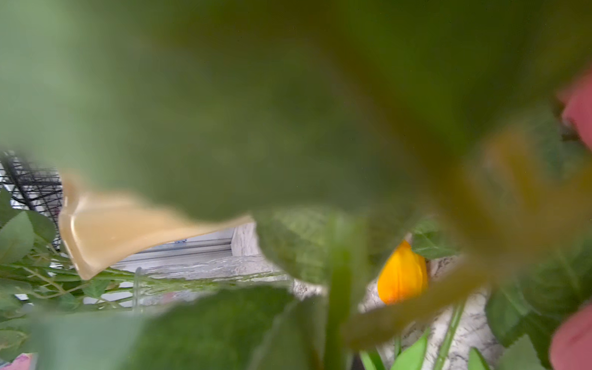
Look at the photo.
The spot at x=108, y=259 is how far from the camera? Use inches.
9 inches, roughly.
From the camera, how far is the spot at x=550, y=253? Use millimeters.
I'd say 90 millimeters.
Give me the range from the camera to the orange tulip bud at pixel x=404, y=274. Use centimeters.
Depth: 16 centimeters.
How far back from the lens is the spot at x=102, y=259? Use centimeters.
It's about 23 centimeters away.
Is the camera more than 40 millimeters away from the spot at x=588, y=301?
yes
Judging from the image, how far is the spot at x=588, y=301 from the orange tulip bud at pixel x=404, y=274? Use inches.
About 3 inches apart.
